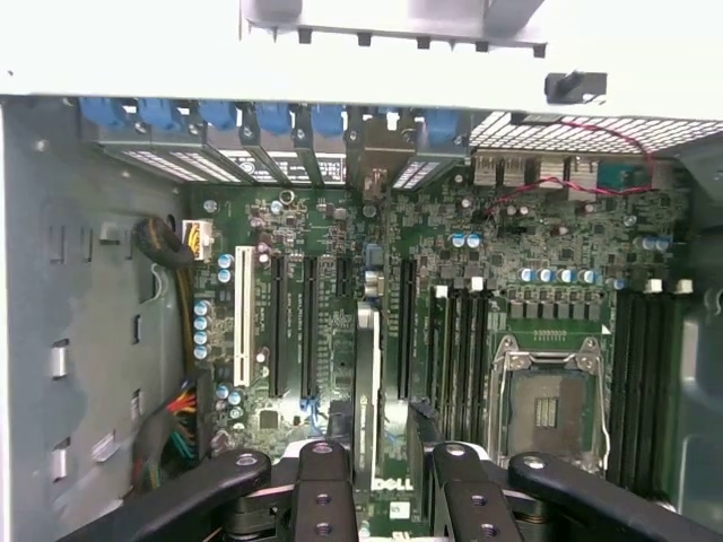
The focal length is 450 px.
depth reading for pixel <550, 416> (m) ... 0.293
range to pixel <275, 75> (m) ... 0.129
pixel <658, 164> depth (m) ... 0.261
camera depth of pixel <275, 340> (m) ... 0.281
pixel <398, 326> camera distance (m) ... 0.285
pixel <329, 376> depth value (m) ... 0.287
